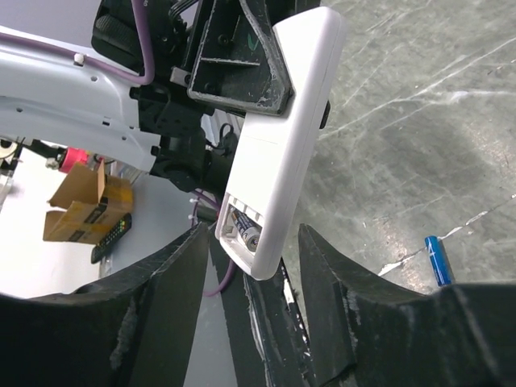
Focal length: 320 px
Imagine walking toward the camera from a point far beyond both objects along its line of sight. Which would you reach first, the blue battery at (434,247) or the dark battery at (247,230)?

The blue battery

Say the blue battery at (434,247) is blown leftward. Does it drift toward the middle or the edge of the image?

The middle

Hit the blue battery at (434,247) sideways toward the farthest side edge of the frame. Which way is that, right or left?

Left

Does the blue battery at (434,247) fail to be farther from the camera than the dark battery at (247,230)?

No

